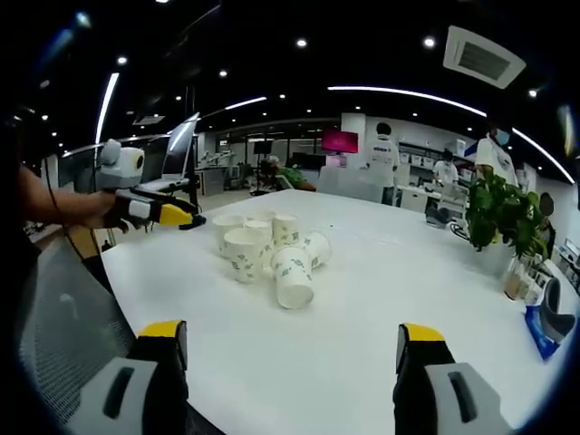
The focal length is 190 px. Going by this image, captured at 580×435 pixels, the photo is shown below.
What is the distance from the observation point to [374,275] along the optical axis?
1.211 feet

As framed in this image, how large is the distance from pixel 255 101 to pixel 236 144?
1.650 m

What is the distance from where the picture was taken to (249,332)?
22.9 centimetres

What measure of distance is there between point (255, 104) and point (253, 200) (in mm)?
5172

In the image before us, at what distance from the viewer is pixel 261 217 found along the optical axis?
439 mm

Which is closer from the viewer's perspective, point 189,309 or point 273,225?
point 189,309

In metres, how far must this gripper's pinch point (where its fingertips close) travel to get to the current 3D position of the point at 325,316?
0.159

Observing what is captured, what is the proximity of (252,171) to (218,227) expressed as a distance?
16.955 ft

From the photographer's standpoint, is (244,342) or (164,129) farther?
(164,129)

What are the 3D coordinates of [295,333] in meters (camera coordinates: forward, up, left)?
(0.233, -0.135, -0.007)

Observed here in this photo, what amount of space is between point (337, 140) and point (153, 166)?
511.0 cm

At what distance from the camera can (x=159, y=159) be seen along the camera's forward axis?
14.660ft

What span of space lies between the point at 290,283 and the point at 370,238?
0.389 m

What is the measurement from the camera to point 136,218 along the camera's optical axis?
0.667 ft

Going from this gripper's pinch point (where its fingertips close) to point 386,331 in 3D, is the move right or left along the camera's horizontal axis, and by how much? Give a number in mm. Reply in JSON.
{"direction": "right", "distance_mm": 129}

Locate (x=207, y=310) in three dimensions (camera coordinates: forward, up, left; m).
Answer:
(0.259, -0.120, 0.127)

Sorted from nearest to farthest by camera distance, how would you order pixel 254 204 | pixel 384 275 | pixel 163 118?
pixel 384 275
pixel 254 204
pixel 163 118

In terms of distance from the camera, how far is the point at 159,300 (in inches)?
10.19

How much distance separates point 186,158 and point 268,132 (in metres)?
5.430

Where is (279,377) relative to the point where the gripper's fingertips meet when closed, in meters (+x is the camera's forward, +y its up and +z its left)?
(0.040, -0.105, 0.023)

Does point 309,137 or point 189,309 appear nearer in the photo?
point 189,309

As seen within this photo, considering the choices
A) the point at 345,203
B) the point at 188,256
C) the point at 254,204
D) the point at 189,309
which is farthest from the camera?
the point at 345,203

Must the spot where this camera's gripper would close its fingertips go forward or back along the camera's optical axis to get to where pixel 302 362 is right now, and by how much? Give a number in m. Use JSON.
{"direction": "forward", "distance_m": 0.060}

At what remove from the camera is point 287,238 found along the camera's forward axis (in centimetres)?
42.2

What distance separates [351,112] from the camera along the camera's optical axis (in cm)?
425.4

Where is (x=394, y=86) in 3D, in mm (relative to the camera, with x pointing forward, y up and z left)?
(2287, 2638, -1873)

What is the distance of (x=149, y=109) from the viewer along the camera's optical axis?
9.604 ft
